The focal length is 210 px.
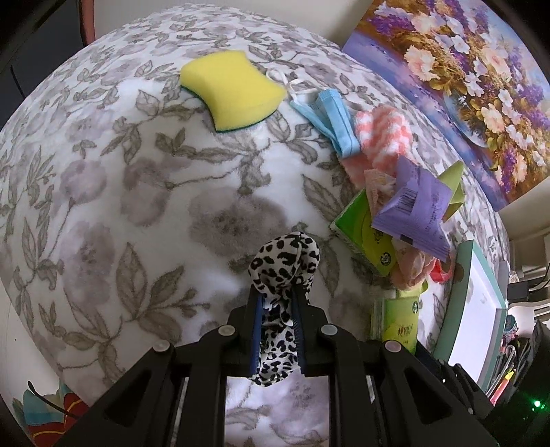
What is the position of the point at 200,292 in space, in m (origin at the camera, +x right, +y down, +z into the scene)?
(-0.052, 0.040, 0.139)

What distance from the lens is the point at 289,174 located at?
0.18m

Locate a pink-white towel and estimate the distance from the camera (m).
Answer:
(383, 132), 0.169 m

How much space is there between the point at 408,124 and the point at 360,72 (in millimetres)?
222

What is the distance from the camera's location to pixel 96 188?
132 mm

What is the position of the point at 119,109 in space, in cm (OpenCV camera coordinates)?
(-17.0, -14.0, 15.4)

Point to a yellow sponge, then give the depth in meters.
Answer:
(232, 89), 0.154 meters

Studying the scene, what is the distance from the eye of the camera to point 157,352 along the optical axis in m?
0.06

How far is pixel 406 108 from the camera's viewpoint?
29.7cm

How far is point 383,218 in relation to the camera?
0.395ft

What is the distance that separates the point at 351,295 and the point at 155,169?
19.9cm

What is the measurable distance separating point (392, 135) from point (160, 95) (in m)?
0.25

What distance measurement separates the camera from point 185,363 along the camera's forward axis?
0.06 metres

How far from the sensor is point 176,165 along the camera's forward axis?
15.7 centimetres

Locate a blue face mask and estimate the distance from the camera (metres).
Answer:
(330, 117), 0.182 metres

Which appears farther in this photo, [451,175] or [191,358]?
[451,175]

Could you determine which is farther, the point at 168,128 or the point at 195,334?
the point at 168,128

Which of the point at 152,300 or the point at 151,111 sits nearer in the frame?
the point at 152,300

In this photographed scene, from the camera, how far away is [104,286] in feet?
0.39

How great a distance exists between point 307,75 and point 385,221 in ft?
0.83

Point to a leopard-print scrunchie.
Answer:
[285, 261]
